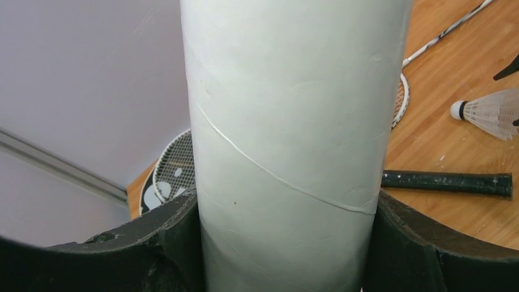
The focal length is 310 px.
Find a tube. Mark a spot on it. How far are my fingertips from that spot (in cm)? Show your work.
Where the fingertips would meet: pixel (287, 177), depth ~ 14.9 cm
Tube: pixel (296, 29), depth ~ 6.3 cm
Forward = object depth - fingertip depth = 6.3 - 14.9 = -8.6 cm
Right of the fingertips ~ 0.3 cm
Down from the fingertips ~ -4.0 cm
Distance = sqrt(forward**2 + right**2 + down**2) = sqrt((-8.6)**2 + 0.3**2 + (-4.0)**2) = 9.5 cm
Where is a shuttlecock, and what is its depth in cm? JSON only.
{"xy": [492, 111], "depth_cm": 36.4}
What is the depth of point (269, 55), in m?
0.065
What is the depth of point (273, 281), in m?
0.089
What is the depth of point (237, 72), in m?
0.068
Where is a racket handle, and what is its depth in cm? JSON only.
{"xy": [486, 184], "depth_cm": 34.6}
